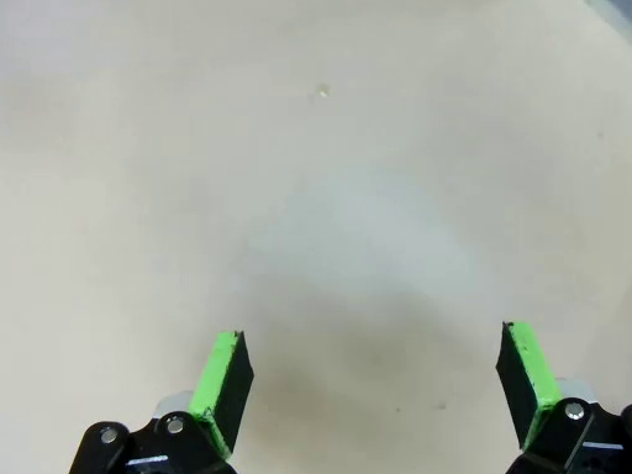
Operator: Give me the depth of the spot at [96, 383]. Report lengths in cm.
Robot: 23.7 centimeters
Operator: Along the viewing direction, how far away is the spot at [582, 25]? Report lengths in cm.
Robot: 26.6 centimeters
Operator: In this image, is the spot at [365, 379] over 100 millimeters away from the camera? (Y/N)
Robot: Y
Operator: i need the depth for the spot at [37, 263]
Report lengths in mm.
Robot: 239 millimeters
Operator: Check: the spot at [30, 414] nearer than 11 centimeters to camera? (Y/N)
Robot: N
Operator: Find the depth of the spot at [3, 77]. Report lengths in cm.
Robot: 24.4 centimeters
